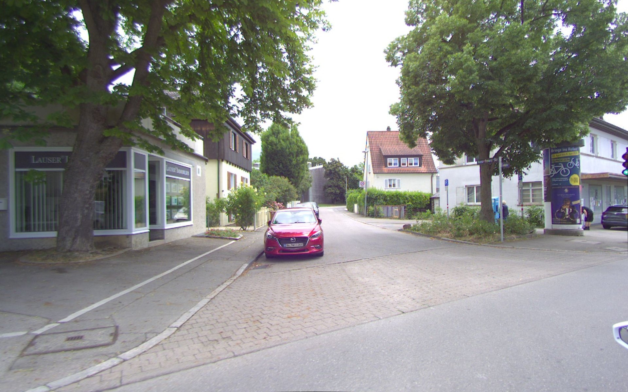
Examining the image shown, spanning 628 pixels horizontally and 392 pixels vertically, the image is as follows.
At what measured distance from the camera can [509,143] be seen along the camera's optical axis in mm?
12528

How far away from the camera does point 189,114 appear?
9.12m

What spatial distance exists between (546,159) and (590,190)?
1009 centimetres

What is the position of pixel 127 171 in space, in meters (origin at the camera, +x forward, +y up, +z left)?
(9.20, 0.73, 5.39)

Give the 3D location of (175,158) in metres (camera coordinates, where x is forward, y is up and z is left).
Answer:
(12.38, 1.46, 5.41)

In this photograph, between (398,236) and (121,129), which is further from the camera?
(398,236)

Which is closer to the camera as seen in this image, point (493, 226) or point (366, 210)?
point (493, 226)

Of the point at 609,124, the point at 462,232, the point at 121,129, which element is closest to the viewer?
the point at 121,129

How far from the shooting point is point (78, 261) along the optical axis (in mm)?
7409

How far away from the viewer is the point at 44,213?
38.3ft

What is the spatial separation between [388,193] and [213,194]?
1823 cm

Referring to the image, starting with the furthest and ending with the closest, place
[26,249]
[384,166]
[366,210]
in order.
[384,166] > [366,210] > [26,249]

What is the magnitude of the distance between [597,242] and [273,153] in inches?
1281

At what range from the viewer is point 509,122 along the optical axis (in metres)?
13.3

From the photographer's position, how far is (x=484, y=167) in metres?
13.6

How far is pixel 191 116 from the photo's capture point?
30.3 feet

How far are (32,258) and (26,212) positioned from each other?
5.25m

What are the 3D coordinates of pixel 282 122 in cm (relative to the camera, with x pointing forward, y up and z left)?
(1036, 233, 109)

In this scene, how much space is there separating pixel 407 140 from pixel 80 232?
567 inches

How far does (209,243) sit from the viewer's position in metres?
11.2

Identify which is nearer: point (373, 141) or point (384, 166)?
point (384, 166)

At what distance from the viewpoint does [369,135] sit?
4657cm

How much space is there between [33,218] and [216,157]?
11.1 m
